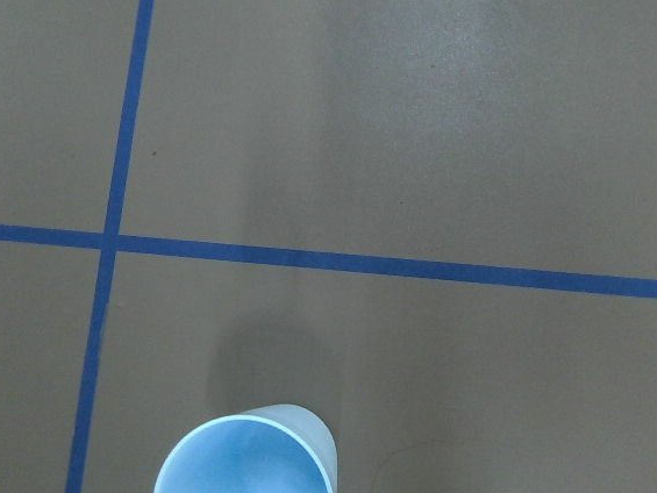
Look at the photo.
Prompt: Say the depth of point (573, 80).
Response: Its depth is about 30.1 cm.

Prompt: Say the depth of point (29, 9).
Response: Its depth is about 35.6 cm.

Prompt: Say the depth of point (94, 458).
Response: Its depth is about 31.9 cm.

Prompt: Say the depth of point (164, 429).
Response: Its depth is about 31.5 cm.

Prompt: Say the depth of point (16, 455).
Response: Its depth is about 32.6 cm.

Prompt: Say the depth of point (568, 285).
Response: Its depth is about 29.1 cm.

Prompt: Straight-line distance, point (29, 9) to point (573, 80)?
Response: Just about 34.7 cm.

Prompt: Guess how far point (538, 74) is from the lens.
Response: Maybe 30.4 cm.

